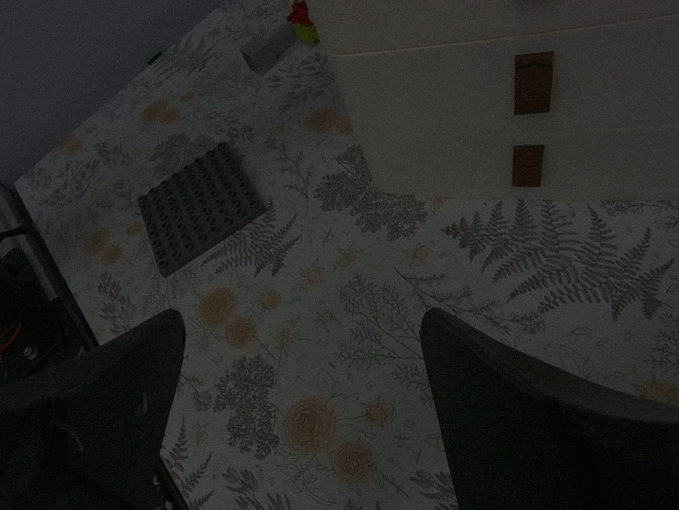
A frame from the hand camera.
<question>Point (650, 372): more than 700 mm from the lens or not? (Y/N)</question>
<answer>N.</answer>
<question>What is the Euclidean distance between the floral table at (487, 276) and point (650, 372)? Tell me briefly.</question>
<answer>Around 117 mm.</answer>
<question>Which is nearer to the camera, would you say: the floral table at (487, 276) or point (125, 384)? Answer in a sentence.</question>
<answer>Point (125, 384) is closer to the camera.</answer>
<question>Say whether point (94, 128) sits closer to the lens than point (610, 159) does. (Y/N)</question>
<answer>N.</answer>
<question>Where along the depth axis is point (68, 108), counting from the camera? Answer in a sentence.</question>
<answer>It's about 712 mm away.</answer>
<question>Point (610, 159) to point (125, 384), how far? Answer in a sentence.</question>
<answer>I get 341 mm.</answer>
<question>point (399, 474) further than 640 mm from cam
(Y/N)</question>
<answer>N.</answer>
